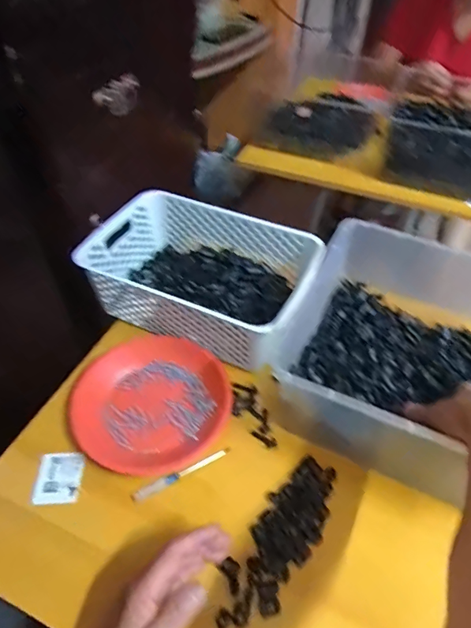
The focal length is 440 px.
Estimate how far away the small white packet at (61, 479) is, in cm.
51.5
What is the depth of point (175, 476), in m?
0.516
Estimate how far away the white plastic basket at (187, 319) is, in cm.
66.9
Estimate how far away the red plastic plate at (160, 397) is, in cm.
56.6
